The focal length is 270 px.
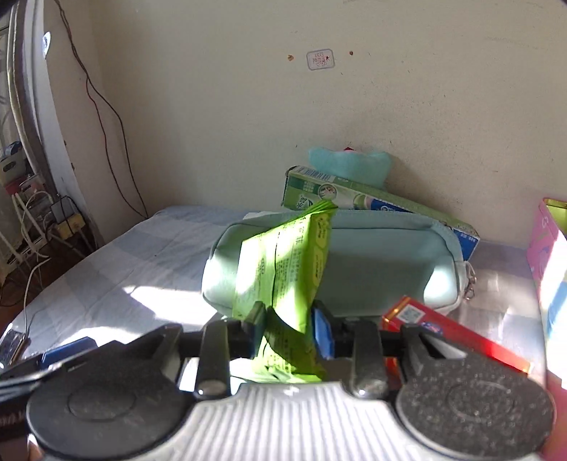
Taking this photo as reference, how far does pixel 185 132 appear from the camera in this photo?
1.435 feet

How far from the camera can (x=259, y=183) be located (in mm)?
410

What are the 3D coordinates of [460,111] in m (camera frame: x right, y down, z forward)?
(0.180, -0.126, 0.215)

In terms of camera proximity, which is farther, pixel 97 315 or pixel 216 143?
pixel 216 143

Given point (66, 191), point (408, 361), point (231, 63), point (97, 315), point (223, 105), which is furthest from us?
point (66, 191)

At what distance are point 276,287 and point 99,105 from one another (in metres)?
0.68

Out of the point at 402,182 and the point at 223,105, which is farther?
the point at 223,105

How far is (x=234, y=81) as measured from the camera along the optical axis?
336 mm

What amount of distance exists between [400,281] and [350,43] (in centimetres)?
25.0

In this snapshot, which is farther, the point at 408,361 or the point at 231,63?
the point at 231,63

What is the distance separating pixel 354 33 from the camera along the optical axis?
0.748 feet

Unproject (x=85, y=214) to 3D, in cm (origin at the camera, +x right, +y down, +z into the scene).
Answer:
(-51.1, -4.9, 55.8)

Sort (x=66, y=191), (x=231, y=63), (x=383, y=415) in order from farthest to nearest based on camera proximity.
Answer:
(x=66, y=191) → (x=231, y=63) → (x=383, y=415)

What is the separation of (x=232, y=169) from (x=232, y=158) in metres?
0.02

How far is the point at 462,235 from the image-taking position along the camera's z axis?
0.700 ft

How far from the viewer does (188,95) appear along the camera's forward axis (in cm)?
39.0

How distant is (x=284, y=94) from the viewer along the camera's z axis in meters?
0.31

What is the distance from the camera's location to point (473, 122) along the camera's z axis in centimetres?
21.2

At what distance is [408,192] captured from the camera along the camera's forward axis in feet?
0.97

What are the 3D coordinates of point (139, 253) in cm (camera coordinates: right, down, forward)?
(-22.8, 3.3, 38.4)

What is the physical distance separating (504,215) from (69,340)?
1.744 feet

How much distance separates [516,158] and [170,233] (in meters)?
0.50

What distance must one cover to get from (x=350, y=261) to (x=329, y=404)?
0.525 feet
